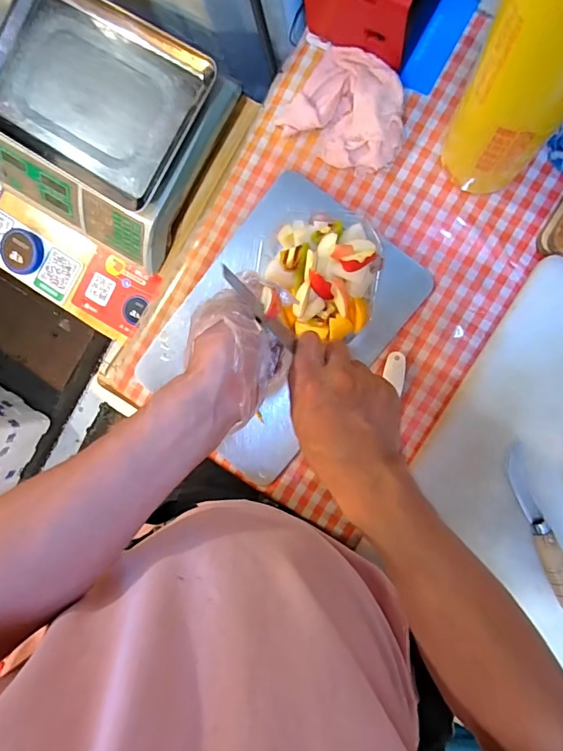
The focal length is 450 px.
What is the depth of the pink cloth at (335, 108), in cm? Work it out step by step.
Opposite edges: (303, 84), (400, 150)
True size ≈ 14.1 cm
Apparent size = √((400 - 303)² + (150 - 84)²) = 117 px
Distance from the camera = focal length × true size / apparent size = 450 × 14.1 / 117 = 54.2 cm
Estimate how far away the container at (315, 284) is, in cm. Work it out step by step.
Opposite edges: (322, 215), (322, 339)
True size ≈ 14.7 cm
Apparent size = 339 - 215 = 124 px
Distance from the camera = focal length × true size / apparent size = 450 × 14.7 / 124 = 53.3 cm
